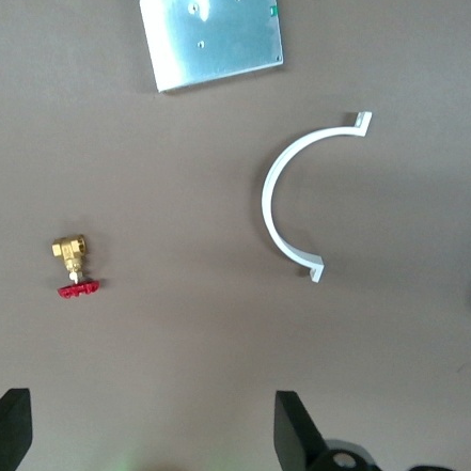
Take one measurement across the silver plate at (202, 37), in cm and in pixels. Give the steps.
Actual size ≈ 12.9 cm
Edges: (149, 44), (278, 18)
Size in pixels = √((278 - 149)² + (44 - 18)²) = 132 px
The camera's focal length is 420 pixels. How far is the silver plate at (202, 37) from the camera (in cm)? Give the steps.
Distance from the camera = focal length × actual size / size in pixels = 420 × 12.9 / 132 = 41.0 cm
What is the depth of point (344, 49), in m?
0.44
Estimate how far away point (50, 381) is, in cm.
60.1
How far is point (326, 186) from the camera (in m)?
0.49
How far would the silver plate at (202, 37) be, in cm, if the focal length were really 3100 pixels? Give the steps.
Distance from the camera = focal length × actual size / size in pixels = 3100 × 12.9 / 132 = 303.0 cm
